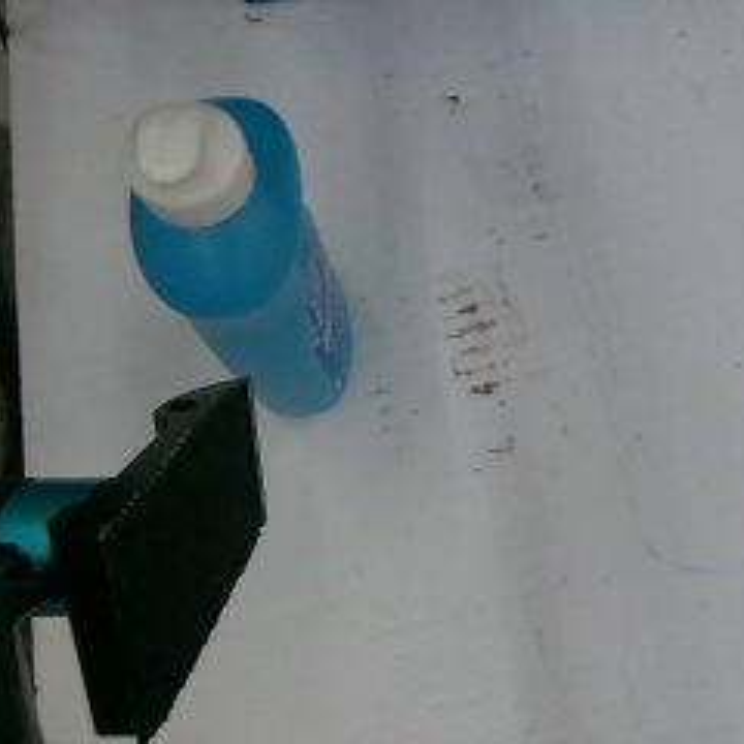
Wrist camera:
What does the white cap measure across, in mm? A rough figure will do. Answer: 31
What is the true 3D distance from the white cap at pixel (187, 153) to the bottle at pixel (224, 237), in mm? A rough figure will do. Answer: 30
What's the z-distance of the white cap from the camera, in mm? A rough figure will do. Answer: 169
